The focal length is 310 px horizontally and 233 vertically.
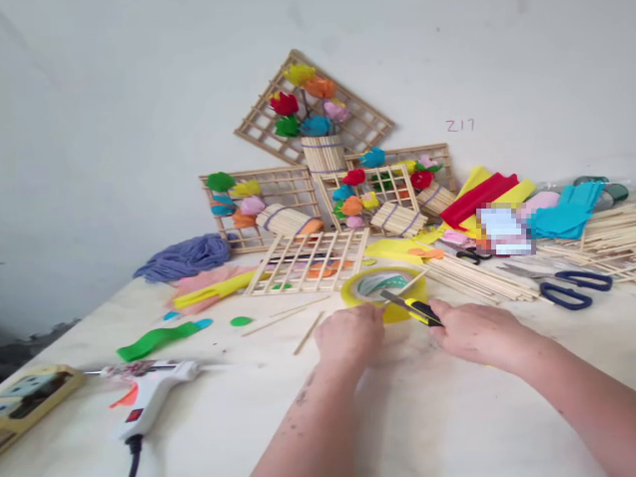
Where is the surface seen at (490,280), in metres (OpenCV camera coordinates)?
(0.263, 0.083, 0.429)

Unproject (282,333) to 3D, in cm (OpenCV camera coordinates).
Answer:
(-4.6, 17.5, 45.8)

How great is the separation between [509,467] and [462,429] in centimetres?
4.9

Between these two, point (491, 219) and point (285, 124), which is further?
point (285, 124)

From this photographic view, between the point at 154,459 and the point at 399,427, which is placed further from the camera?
the point at 154,459

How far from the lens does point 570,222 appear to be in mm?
489

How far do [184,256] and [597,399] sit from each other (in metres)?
0.769

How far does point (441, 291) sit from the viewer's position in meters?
0.443

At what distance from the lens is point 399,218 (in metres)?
0.633

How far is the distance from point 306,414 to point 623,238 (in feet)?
1.841

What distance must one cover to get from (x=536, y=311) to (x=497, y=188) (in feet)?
1.367

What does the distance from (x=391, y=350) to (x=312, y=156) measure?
0.530m

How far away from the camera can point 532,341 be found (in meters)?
0.195

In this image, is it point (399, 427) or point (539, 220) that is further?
point (539, 220)

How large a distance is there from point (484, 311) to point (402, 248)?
0.350 metres

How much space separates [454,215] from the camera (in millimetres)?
568

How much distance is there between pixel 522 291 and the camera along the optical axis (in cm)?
37.8

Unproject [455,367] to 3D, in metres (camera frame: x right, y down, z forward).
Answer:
(0.145, 0.189, 0.302)

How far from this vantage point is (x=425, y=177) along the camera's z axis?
64.0 cm

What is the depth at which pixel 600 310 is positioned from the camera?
0.305m

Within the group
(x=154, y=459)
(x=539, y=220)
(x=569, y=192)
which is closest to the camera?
(x=154, y=459)

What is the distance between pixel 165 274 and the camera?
28.40 inches

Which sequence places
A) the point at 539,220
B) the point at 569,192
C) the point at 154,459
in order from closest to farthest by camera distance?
the point at 154,459 → the point at 539,220 → the point at 569,192
